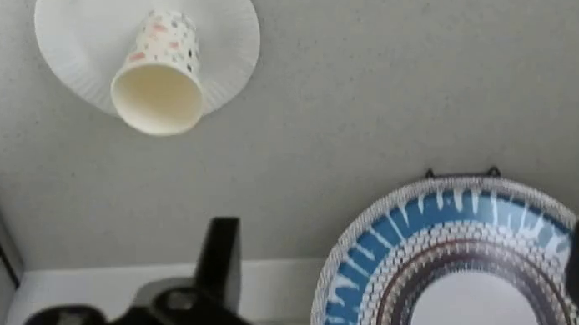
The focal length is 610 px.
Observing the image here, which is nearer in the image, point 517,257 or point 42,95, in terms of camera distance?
point 42,95

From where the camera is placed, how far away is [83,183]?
31.16 inches

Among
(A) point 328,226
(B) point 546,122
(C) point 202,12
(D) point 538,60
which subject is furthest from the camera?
(A) point 328,226

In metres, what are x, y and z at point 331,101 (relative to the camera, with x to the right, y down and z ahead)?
(0.049, -0.071, 0.709)

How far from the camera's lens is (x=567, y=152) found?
778mm

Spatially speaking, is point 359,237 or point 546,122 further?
point 359,237

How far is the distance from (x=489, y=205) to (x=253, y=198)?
312 millimetres

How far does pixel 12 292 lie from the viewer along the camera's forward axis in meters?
0.874

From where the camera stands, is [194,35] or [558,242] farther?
[558,242]

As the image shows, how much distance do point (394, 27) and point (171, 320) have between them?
575mm

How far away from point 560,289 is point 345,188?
307 mm

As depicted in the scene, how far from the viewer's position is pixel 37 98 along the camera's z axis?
0.693 metres

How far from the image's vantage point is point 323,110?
28.21 inches

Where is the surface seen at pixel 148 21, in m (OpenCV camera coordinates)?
(-0.141, -0.140, 0.611)

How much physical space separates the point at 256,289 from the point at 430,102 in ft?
1.206

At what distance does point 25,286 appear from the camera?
904mm

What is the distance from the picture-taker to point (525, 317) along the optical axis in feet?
2.603

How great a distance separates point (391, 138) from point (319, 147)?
88 mm

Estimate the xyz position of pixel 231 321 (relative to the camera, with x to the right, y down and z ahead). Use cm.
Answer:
(-1.0, 2.9, 10.9)

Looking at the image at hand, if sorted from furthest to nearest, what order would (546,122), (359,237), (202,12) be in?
(359,237) > (546,122) > (202,12)

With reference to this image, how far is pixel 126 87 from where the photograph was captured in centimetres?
55.3

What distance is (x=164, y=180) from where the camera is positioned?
2.596ft

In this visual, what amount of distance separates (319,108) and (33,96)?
32.5 centimetres
